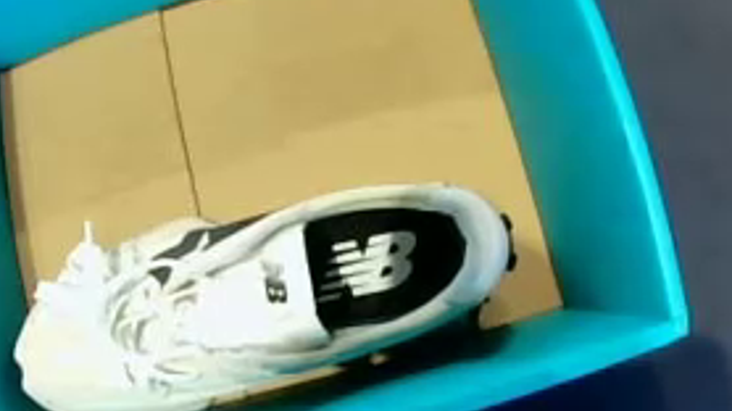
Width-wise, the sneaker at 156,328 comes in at 71 millimetres.
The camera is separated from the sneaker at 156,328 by 245 millimetres.
